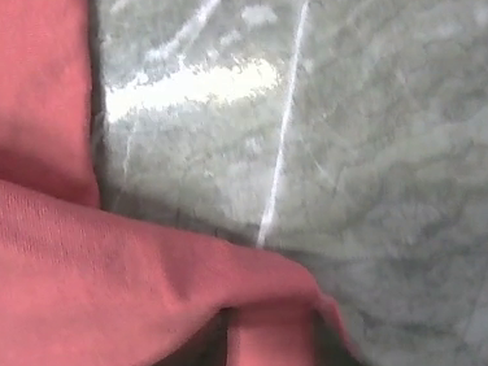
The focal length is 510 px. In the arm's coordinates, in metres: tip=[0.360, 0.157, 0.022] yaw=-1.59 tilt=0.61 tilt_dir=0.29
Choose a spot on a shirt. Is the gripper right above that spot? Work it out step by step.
Shirt: at (5, 275)
Where the gripper would land: (269, 319)
Gap right in the image ≈ -0.070 m
Gap up in the image ≈ 0.016 m
Image right, in the arm's axes = (cos(yaw), sin(yaw)) = (cos(-1.59), sin(-1.59)) = (-0.019, -1.000)
Image up, in the arm's axes = (-sin(yaw), cos(yaw)) = (1.000, -0.019)
Move = gap right * image right + gap up * image up = -0.070 * (-0.019, -1.000) + 0.016 * (1.000, -0.019) = (0.017, 0.070) m
Target = tip + move = (0.360, 0.157) + (0.017, 0.070) = (0.377, 0.227) m
Distance to move = sqrt(0.017^2 + 0.070^2) = 0.072 m
Lined up (within 0.02 m)? 0.072 >= 0.02, so no
